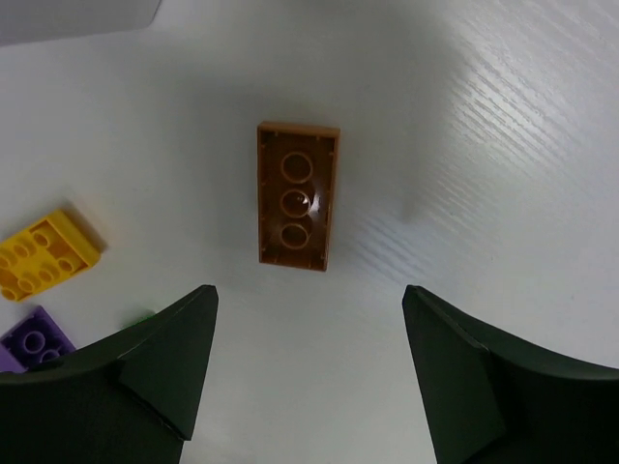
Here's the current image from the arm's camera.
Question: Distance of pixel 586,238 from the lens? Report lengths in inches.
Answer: 6.3 in, roughly.

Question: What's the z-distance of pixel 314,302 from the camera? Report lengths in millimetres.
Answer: 199 mm, roughly.

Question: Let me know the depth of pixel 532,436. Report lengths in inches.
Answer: Approximately 2.5 in.

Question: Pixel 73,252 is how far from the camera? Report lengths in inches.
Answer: 7.3 in from the camera.

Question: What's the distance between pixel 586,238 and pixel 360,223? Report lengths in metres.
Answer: Straight line: 0.096 m.

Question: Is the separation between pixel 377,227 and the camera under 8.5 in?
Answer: yes

